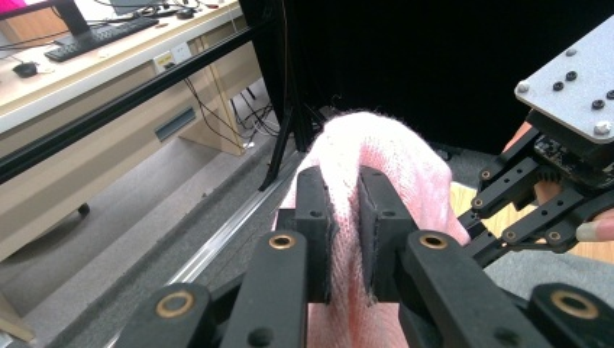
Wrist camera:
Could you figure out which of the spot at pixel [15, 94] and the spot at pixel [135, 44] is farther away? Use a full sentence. Between the spot at pixel [15, 94] and the spot at pixel [135, 44], the one lying at greater depth is the spot at pixel [135, 44].
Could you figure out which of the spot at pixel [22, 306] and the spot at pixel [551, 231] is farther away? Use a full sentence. Between the spot at pixel [22, 306] and the spot at pixel [551, 231], the one lying at greater depth is the spot at pixel [22, 306].
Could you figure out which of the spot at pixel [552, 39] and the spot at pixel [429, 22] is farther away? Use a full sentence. Between the spot at pixel [552, 39] and the spot at pixel [429, 22], the one lying at greater depth is the spot at pixel [429, 22].
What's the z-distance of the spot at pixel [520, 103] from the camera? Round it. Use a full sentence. Looking through the camera, the spot at pixel [520, 103] is about 119 cm away.
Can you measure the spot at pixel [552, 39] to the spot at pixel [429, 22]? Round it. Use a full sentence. The real-world distance between the spot at pixel [552, 39] and the spot at pixel [429, 22] is approximately 40 cm.
